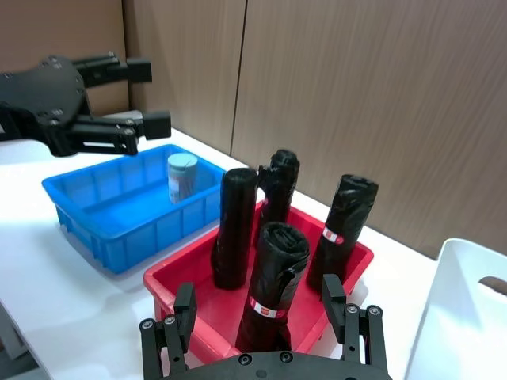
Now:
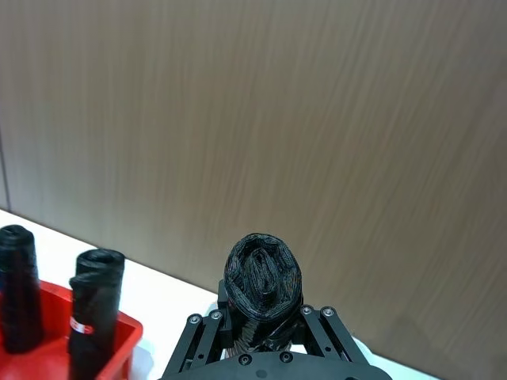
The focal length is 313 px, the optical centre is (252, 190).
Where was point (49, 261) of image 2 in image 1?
hidden
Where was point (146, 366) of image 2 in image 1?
[362, 291]
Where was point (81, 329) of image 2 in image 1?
[334, 239]
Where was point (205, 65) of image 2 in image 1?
[465, 12]
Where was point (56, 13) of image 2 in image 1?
out of view
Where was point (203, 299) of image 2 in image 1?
[402, 252]
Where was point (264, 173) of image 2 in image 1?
out of view
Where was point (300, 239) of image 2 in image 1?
out of view
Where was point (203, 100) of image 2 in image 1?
[452, 50]
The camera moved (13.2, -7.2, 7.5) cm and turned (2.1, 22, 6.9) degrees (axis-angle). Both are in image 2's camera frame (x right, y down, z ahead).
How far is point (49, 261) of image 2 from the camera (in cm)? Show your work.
In image 1: hidden, so can't triangulate
Estimated depth ≈ 51.3 cm
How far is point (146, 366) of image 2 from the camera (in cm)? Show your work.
In image 1: (362, 291)
Lens distortion: small
With the camera's turn undone = (362, 291) rotated by (-2.1, -22, -6.9) degrees = (250, 291)
Shift in x = 250 - 146 = 104 px
Pixels from centre = 250 - 252 = -2 px
Depth = (focal length · move right - pixels from centre · move ahead) / shift = (313 · 13.2 - (-2) · 7.5) / 104 = (4131.6 - (-15)) / 104 = 4146.6 / 104 = 39.9 cm
